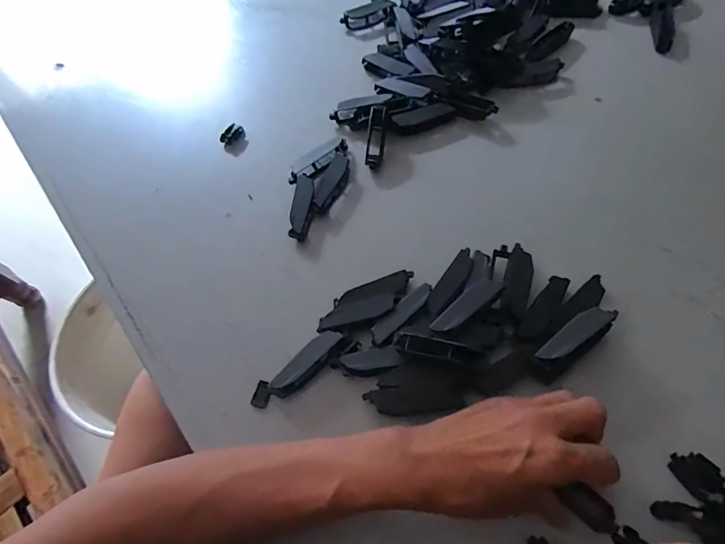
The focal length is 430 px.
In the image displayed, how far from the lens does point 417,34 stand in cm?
53.0

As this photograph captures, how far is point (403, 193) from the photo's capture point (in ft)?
1.415

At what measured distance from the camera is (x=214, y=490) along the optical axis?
257 millimetres

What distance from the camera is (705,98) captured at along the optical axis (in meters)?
0.469

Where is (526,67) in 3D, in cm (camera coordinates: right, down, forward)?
(19.1, -23.8, 49.8)

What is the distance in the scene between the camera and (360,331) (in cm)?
35.5

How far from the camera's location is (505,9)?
534 millimetres

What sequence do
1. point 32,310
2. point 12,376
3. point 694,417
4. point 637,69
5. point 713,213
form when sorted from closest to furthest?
1. point 694,417
2. point 713,213
3. point 637,69
4. point 12,376
5. point 32,310

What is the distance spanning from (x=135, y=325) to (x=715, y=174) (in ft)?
1.857

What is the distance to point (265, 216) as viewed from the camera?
0.433m

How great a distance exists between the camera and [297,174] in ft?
1.448

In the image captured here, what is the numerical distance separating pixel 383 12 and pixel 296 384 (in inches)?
19.26

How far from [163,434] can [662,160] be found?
0.535 meters

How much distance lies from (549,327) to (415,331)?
4.27 inches

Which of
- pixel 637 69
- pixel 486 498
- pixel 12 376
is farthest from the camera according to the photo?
pixel 12 376

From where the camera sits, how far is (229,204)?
0.444 metres

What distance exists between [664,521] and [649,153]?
339 mm

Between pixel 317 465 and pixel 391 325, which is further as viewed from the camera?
pixel 391 325

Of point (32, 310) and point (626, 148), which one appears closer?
point (626, 148)

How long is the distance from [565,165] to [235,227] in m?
0.338

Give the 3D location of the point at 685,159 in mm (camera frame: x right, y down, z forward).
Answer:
(325, -113, 427)

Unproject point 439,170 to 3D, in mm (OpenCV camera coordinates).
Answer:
(79, -103, 439)

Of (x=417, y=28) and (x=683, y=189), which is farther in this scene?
(x=417, y=28)
